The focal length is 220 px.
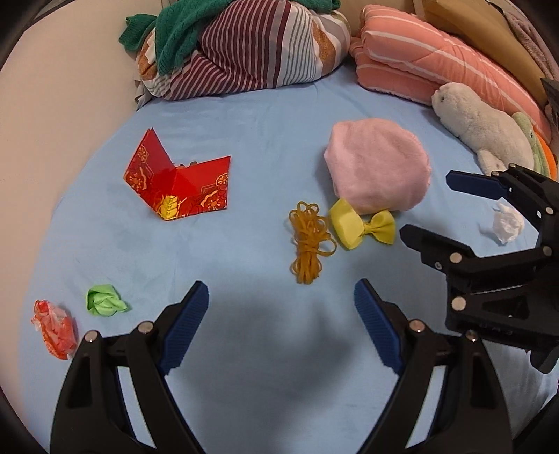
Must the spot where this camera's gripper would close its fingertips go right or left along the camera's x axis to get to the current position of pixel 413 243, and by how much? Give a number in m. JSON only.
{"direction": "right", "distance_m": 0.083}

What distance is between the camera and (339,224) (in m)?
0.20

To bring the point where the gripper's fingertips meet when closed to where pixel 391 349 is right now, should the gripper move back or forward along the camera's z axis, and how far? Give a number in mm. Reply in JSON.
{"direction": "back", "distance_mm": 66}

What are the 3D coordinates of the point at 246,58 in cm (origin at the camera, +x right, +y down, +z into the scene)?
(-6.7, -33.0, 32.1)

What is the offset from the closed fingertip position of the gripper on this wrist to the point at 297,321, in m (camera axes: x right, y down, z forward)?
(0.015, 0.045, 0.035)

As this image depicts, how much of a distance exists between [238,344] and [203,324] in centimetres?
3.7

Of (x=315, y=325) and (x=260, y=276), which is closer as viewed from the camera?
(x=315, y=325)

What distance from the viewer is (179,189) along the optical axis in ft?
0.83

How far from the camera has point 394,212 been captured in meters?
0.21

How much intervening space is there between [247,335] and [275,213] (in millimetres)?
123

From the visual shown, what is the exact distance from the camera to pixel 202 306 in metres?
0.10

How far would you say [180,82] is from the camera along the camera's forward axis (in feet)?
1.22

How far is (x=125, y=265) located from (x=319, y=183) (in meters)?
0.25

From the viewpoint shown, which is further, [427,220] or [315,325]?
[427,220]

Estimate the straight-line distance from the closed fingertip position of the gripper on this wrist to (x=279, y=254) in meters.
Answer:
0.07

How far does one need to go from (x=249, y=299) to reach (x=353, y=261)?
0.10 meters

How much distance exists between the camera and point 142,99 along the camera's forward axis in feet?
1.49

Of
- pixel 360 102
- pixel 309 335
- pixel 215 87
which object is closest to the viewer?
pixel 309 335

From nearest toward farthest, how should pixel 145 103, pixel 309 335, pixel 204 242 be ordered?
1. pixel 309 335
2. pixel 204 242
3. pixel 145 103

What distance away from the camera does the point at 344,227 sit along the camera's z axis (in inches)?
7.77

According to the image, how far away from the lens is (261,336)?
0.16 metres

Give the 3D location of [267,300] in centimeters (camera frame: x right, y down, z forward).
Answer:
(-1.1, 6.4, 17.8)

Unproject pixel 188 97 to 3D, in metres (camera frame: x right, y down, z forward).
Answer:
(-0.227, -0.317, 0.423)

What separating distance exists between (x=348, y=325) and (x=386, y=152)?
0.15 metres

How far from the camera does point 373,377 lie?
132mm

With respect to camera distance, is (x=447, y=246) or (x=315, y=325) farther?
(x=315, y=325)

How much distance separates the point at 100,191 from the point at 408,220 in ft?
1.57
